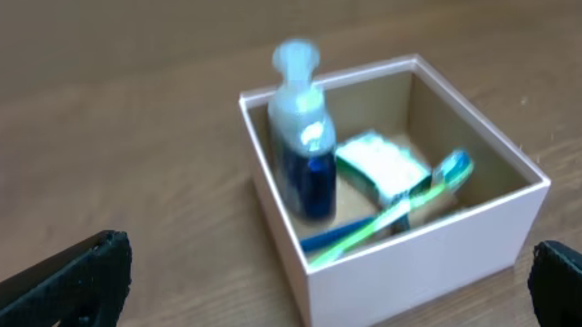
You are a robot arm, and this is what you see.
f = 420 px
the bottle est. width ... 5.2 cm
